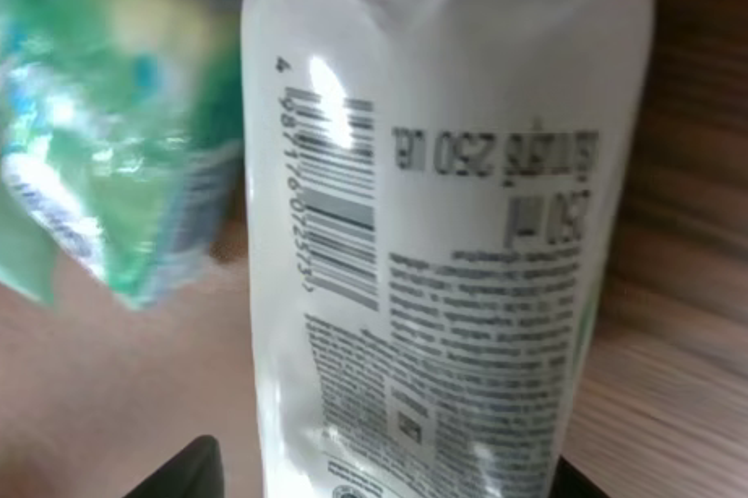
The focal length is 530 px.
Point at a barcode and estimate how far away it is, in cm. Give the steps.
Pixel: (335, 120)
Edges: (329, 97), (347, 298)
Size in the image = √((347 - 329)² + (298 - 97)²) = 202 px
Real size ≈ 2.5 cm
Distance = focal length × real size / size in the image = 530 × 2.5 / 202 = 6.6 cm
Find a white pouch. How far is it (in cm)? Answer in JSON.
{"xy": [442, 93], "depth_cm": 5.6}
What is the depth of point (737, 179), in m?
0.078
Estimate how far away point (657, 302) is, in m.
0.090
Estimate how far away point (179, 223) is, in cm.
11.3
